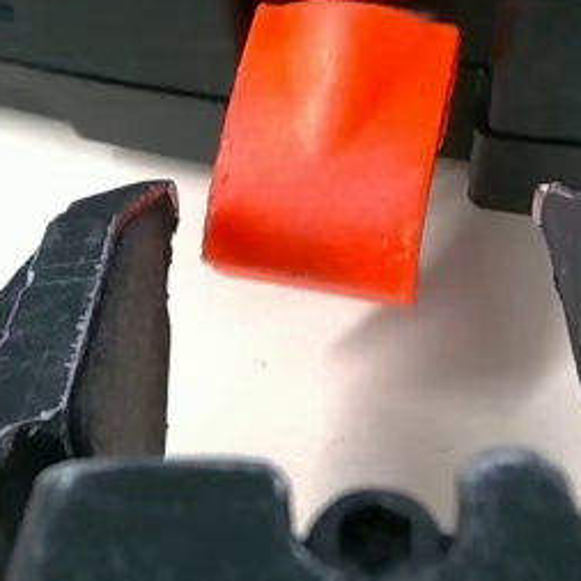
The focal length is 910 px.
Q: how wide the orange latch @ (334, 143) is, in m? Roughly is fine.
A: 0.03 m
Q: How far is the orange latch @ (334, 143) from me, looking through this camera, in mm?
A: 118 mm
